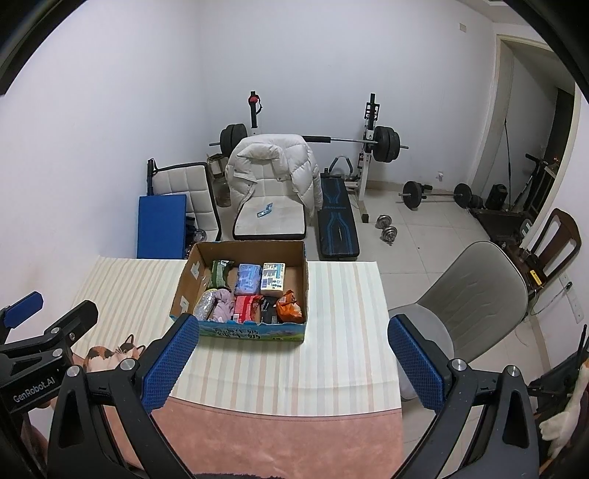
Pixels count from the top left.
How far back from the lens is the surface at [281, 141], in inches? 47.3 in
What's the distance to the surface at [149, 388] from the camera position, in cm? 6.0 cm
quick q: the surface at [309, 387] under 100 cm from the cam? yes
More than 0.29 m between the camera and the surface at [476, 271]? yes
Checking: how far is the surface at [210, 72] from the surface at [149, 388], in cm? 212.1 cm
